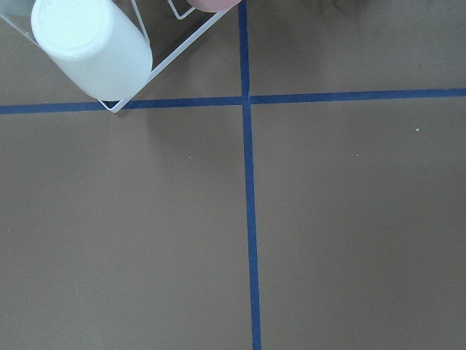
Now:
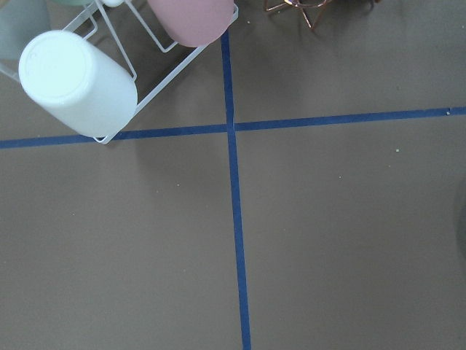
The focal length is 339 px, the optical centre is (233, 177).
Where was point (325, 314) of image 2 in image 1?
[336, 295]
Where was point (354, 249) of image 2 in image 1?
[367, 230]
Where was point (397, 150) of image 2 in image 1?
[416, 130]
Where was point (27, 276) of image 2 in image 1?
[31, 246]
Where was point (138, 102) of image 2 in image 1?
[153, 68]
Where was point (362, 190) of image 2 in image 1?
[378, 170]
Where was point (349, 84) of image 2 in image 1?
[370, 60]
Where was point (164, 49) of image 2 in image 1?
[180, 16]
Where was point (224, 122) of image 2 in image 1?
[239, 94]
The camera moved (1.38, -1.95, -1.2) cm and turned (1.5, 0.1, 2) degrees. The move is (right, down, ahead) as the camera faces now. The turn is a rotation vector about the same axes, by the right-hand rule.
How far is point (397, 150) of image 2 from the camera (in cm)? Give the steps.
Same point in image 1: (416, 130)
Lens distortion: small
Without the rotation = (416, 130) rotated by (-1.5, -0.1, -2) degrees = (413, 133)
Shift in y = 133 - 150 = -17 px
Pixels from centre = 133 - 177 = -44 px
Depth = (focal length × move down - pixels from centre × move ahead) / shift = (339 × (-1.95) - (-44) × (-1.2)) / (-17) = (-661.05 - 52.8) / (-17) = -713.85 / (-17) = 42.0 cm
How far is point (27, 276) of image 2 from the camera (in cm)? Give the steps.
Same point in image 1: (31, 246)
Lens distortion: small
Without the rotation = (31, 246) rotated by (-1.5, -0.1, -2) degrees = (32, 262)
Shift in y = 262 - 276 = -14 px
Pixels from centre = 262 - 177 = 85 px
Depth = (focal length × move down - pixels from centre × move ahead) / shift = (339 × (-1.95) - 85 × (-1.2)) / (-14) = (-661.05 - (-102)) / (-14) = -559.05 / (-14) = 39.9 cm
